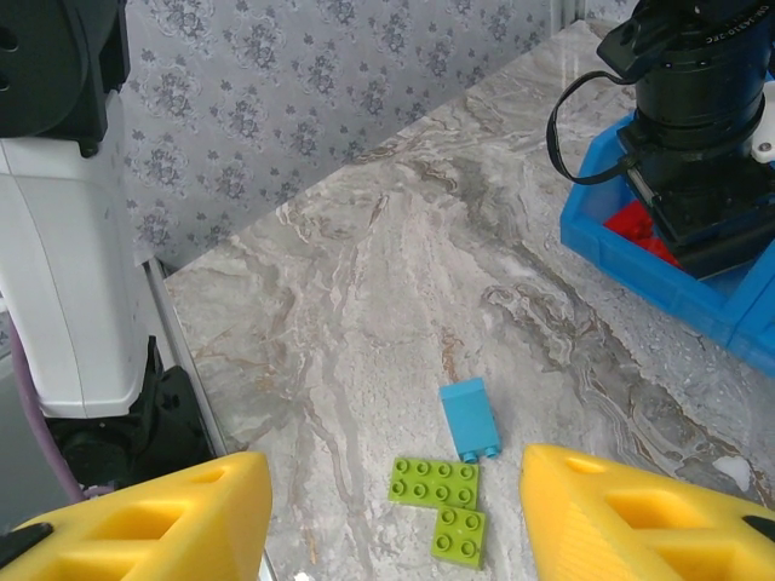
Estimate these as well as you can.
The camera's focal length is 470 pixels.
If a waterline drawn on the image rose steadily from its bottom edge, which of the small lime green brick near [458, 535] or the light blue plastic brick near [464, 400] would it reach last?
the light blue plastic brick
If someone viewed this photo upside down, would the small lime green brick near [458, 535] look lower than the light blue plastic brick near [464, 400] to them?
no
